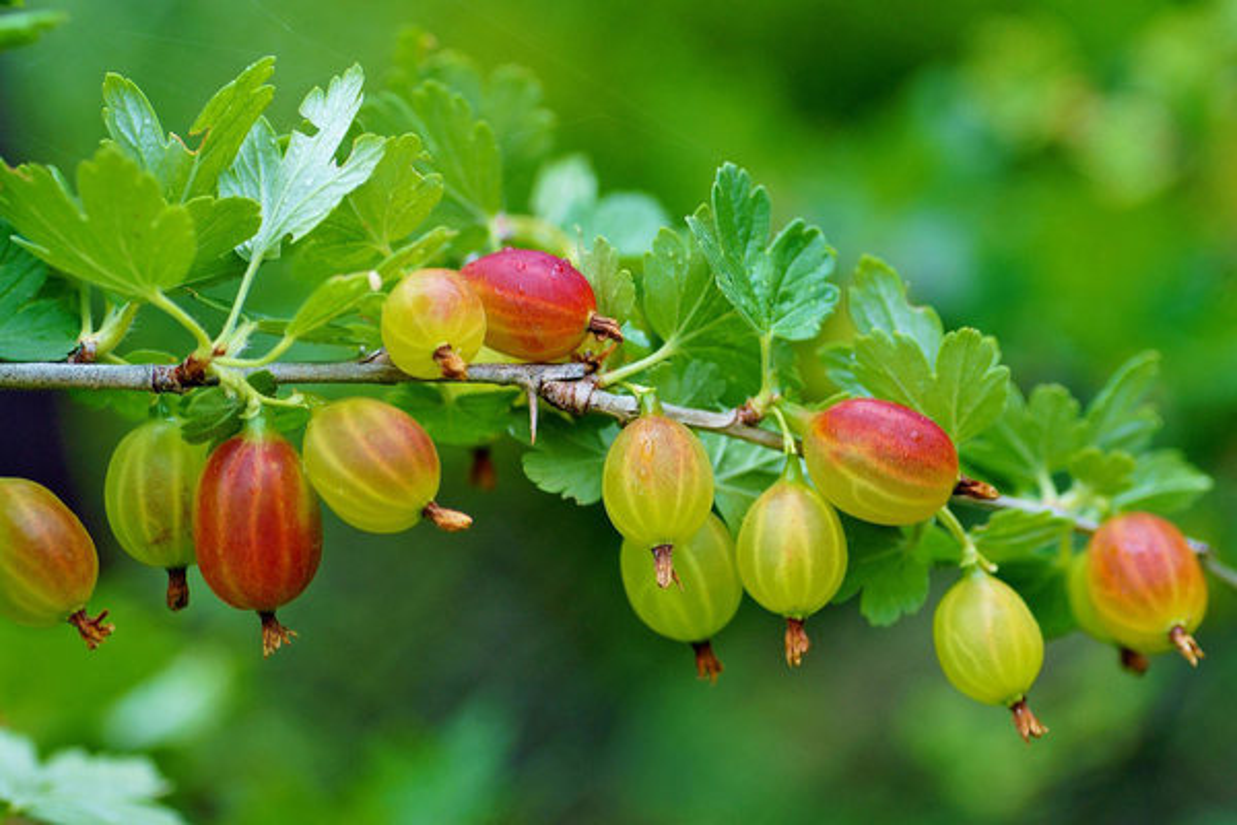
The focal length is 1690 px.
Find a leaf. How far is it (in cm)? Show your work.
Pixel: (304, 166)
Opposite edges: (244, 248), (363, 75)
Span in pixels = √((363 − 244)² + (248 − 75)²) = 210 px
Real span ≈ 2.4 cm
Depth = focal length × real span ÷ span in pixels = 1690 × 2.4 ÷ 210 = 19.3 cm
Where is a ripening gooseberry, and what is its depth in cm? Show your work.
Pixel: (258, 526)
Opposite edges: (250, 421), (269, 654)
Span in pixels = √((269 − 250)² + (654 − 421)²) = 234 px
Real span ≈ 2.6 cm
Depth = focal length × real span ÷ span in pixels = 1690 × 2.6 ÷ 234 = 18.8 cm
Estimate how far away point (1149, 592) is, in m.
0.22
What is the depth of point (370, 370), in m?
0.20
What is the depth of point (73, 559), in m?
0.19
